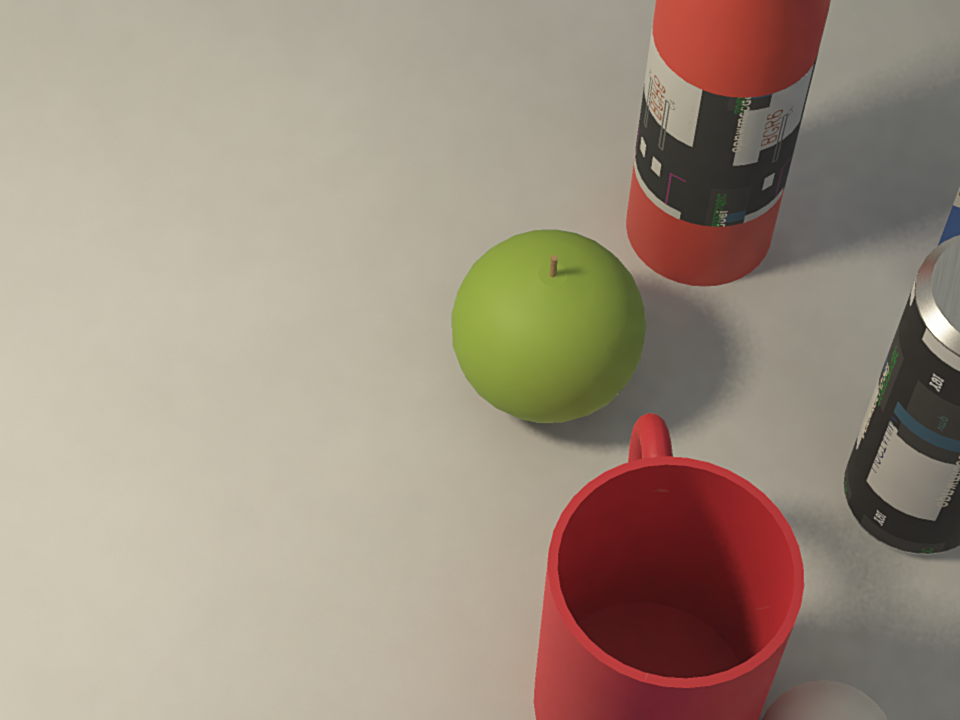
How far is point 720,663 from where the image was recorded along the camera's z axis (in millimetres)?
655

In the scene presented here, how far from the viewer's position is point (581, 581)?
63.3 cm

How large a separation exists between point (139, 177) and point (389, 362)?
0.456 feet

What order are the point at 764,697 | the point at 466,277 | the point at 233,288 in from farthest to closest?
the point at 233,288 → the point at 466,277 → the point at 764,697

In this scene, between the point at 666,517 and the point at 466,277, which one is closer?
the point at 666,517

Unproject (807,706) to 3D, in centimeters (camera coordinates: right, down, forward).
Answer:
(10.6, 11.3, 60.5)

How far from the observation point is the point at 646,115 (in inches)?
27.32

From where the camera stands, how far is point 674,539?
2.050 ft

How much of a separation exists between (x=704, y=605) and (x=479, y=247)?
0.18 m

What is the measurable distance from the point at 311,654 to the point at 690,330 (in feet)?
0.65

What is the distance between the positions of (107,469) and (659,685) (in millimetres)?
252

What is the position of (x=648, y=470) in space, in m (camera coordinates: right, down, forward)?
(0.053, 0.035, 0.585)

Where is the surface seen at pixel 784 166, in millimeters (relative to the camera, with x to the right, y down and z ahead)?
(115, -73, 702)

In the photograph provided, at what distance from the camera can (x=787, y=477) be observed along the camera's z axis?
2.300 ft

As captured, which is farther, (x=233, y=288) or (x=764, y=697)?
(x=233, y=288)

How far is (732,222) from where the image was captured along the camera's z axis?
0.71m

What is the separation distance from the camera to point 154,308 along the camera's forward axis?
0.74 metres

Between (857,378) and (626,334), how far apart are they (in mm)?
109

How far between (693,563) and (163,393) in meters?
0.22

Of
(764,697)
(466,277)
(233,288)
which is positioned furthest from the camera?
(233,288)

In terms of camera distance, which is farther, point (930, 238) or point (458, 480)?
point (930, 238)

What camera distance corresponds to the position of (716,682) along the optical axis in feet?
1.78

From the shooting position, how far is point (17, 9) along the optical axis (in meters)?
0.82
